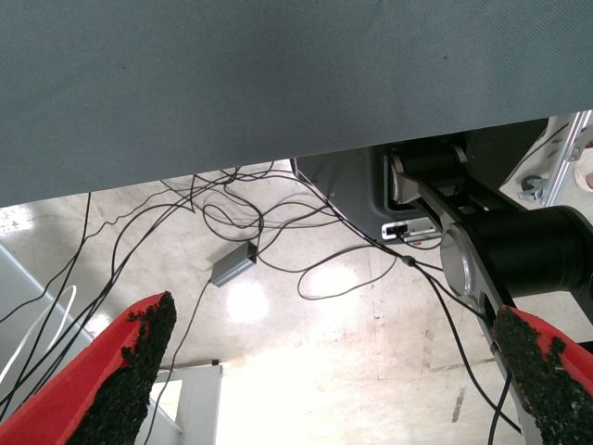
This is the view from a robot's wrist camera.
Please determine whether the spot at pixel <286, 103> is closer to the camera than the spot at pixel <67, 221>. Return a boolean. True
Assess if the spot at pixel <326, 107> is at a larger distance from the camera than the spot at pixel <328, 380>. Return a boolean. False
In the actual world, the spot at pixel <326, 107> is how far from the spot at pixel <328, 380>? Give it in centimetres. Tell me briefly. Approximately 203.7 cm.
From the camera, how far is the spot at pixel <111, 175>? Give it in centimetres. Answer in a sentence. It's 20.4 cm away.
From this vantage point, how far off is the spot at pixel <346, 64>? Give it in centimetres. Tell me briefly. Looks like 17.6 cm.
Work out how far the spot at pixel <80, 106> is from the spot at pixel <111, 175>. Give it in centimetres. Tell me briefly. roughly 4.1 cm
Tell me the distance from the camera to the spot at pixel <80, 106>. Give it in centimetres. Answer in a sentence. That's 17.8 cm.
